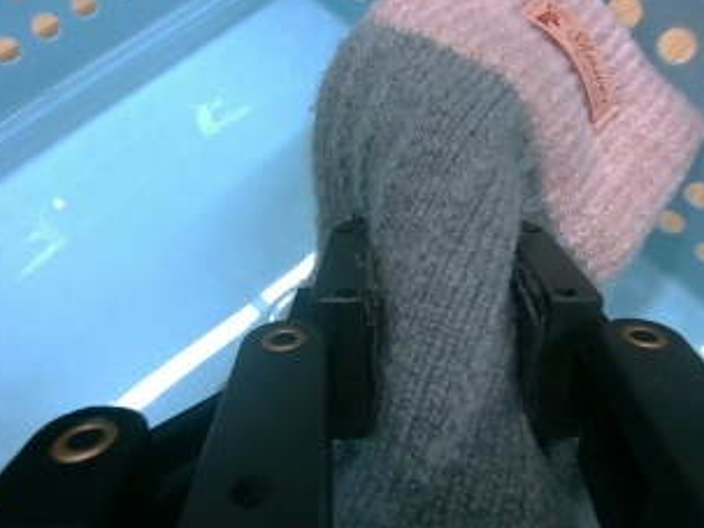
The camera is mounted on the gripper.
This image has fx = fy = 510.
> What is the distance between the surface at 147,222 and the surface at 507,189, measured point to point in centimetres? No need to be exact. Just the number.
13
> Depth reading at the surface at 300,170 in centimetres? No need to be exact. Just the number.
19
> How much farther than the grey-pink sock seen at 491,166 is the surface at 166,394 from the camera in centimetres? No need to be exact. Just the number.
7
